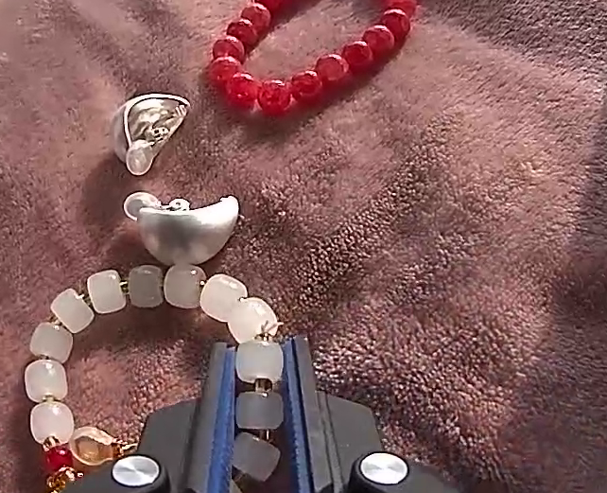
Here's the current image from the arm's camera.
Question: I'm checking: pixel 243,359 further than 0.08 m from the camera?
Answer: yes

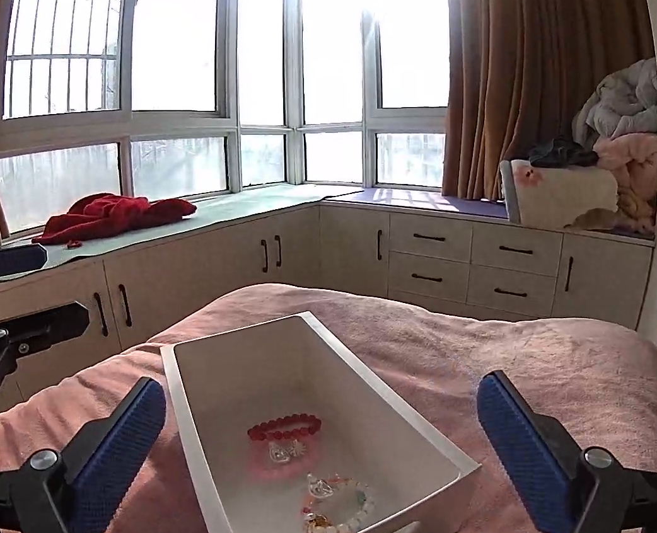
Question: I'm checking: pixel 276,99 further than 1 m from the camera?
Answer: yes

